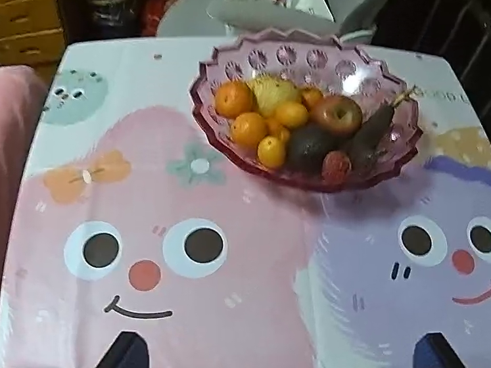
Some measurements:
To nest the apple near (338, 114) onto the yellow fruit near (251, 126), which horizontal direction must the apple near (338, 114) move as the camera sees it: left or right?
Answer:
Left
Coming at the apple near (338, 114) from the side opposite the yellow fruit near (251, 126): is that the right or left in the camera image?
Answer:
Right
